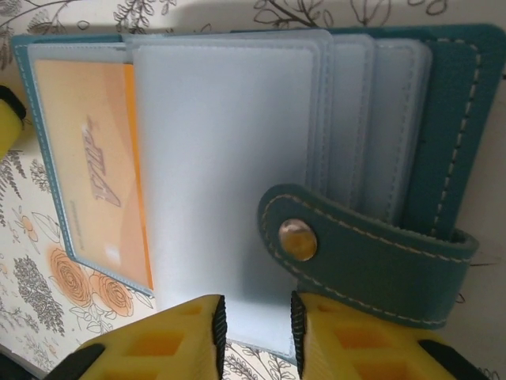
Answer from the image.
Relative to where the gripper currently aims, the strap seen at (398, 275) lies 28 mm right and 29 mm up.
